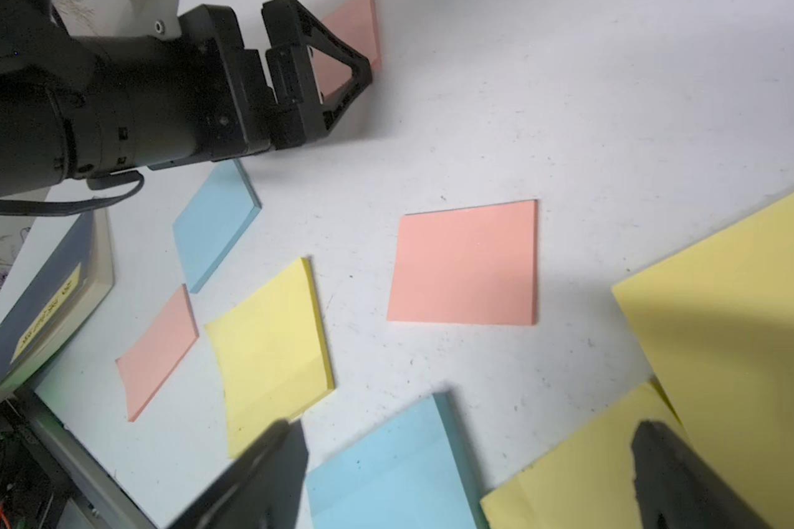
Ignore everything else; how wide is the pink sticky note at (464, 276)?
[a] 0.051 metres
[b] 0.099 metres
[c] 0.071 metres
a
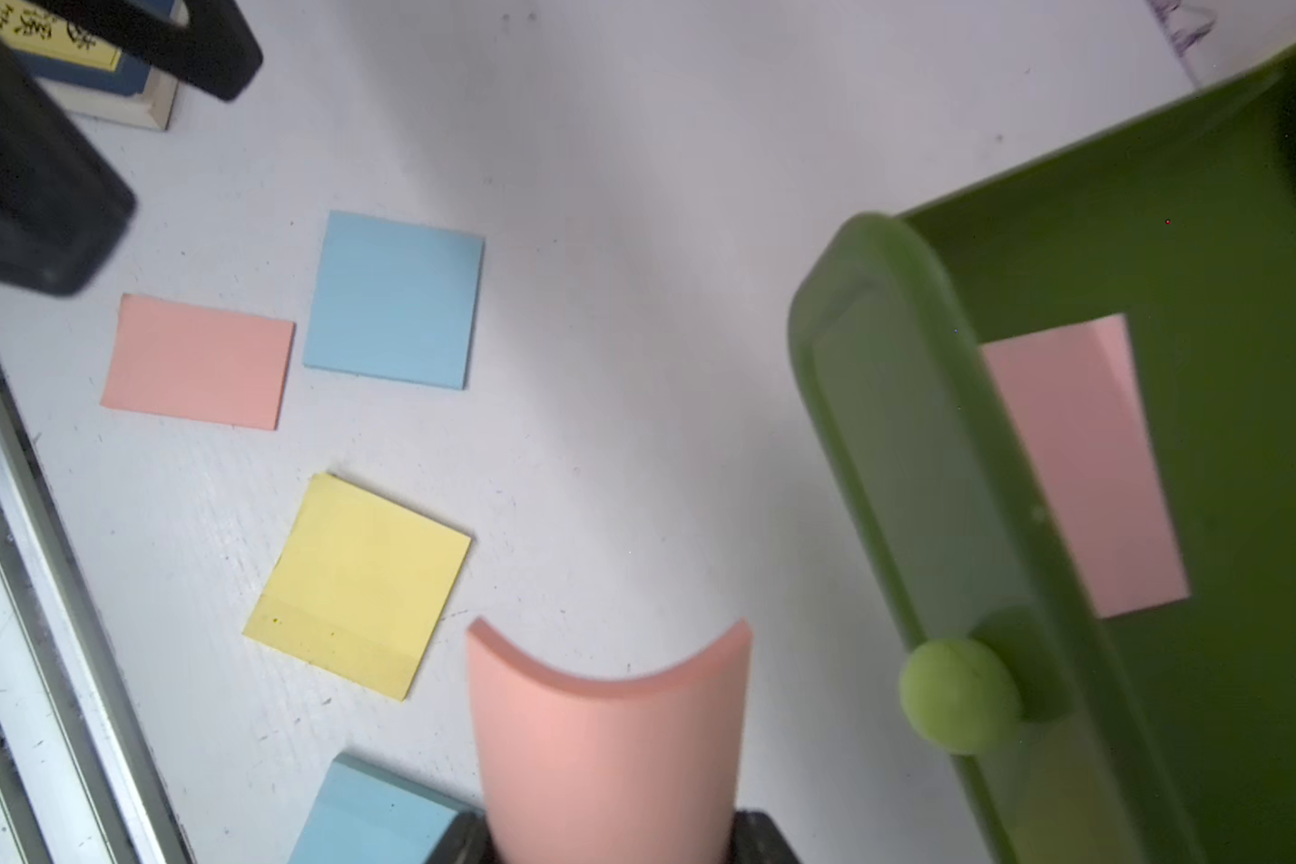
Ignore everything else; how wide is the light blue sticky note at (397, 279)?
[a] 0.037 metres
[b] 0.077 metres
b
